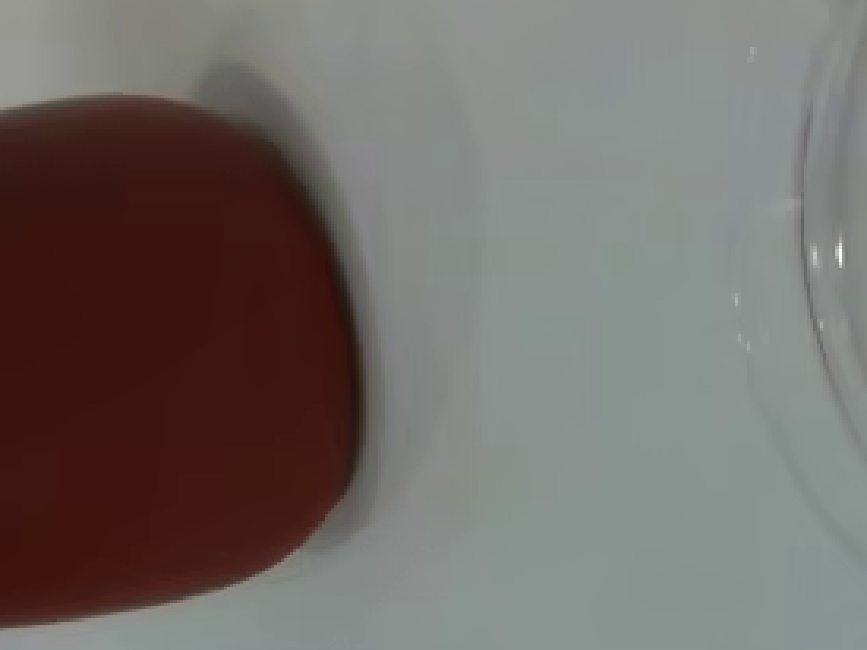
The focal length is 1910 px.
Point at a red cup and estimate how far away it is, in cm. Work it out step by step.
Position in the image: (55, 329)
Endpoints: (7, 112), (107, 610)
Size in the image = √((107 - 7)² + (610 - 112)²) = 508 px
Actual size ≈ 8.8 cm
Depth = focal length × actual size / size in the image = 1910 × 8.8 / 508 = 33.1 cm
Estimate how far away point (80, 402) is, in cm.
31.3
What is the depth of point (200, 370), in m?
0.323
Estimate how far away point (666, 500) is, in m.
0.275
